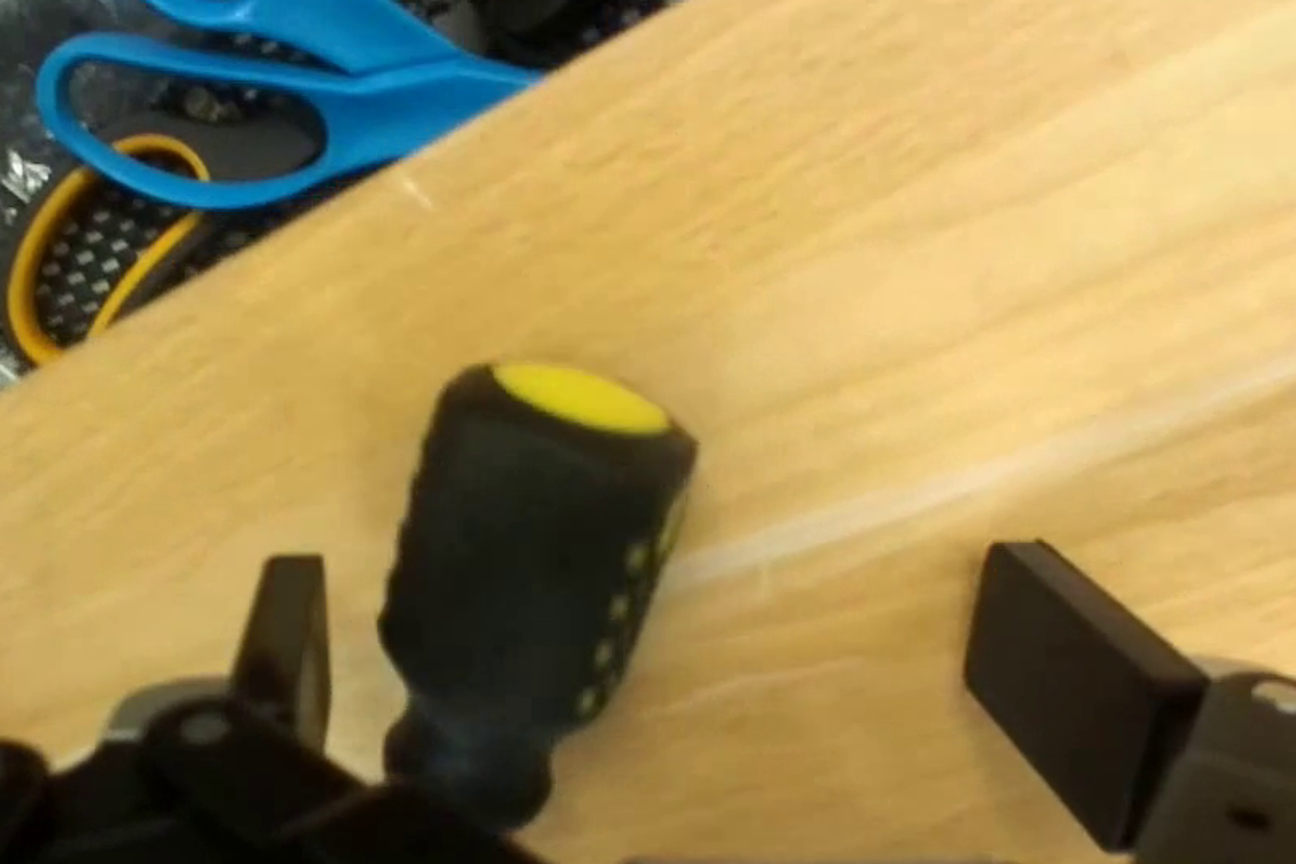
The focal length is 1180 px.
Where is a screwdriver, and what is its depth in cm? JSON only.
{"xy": [521, 574], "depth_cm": 12.3}
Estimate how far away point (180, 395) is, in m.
0.143
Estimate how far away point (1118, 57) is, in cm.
11.7
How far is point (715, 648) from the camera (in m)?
0.144
